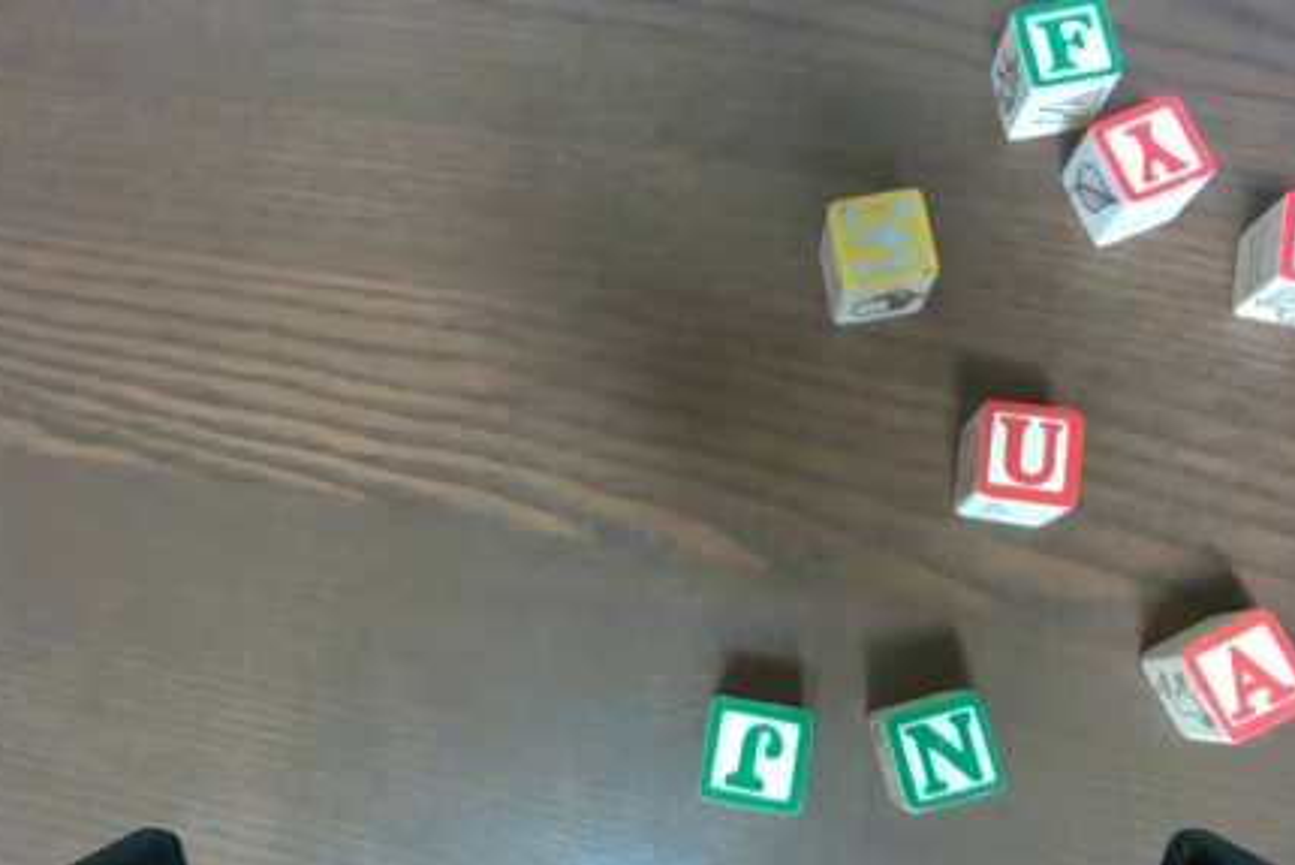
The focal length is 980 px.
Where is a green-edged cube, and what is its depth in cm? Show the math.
Location: (757, 758)
Endpoints: (705, 746), (808, 765)
Size in the image = √((808 − 705)² + (765 − 746)²) = 105 px
Actual size ≈ 3.1 cm
Distance = focal length × actual size / size in the image = 980 × 3.1 / 105 = 28.9 cm
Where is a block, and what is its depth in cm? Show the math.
Location: (1058, 55)
Endpoints: (991, 78), (1119, 57)
Size in the image = √((1119 − 991)² + (78 − 57)²) = 130 px
Actual size ≈ 4.1 cm
Distance = focal length × actual size / size in the image = 980 × 4.1 / 130 = 30.9 cm
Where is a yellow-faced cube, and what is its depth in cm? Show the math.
Location: (877, 239)
Endpoints: (869, 198), (888, 314)
Size in the image = √((888 − 869)² + (314 − 198)²) = 118 px
Actual size ≈ 3.7 cm
Distance = focal length × actual size / size in the image = 980 × 3.7 / 118 = 30.7 cm
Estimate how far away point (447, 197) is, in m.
0.356
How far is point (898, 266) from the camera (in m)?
0.309
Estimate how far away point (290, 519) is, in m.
0.340
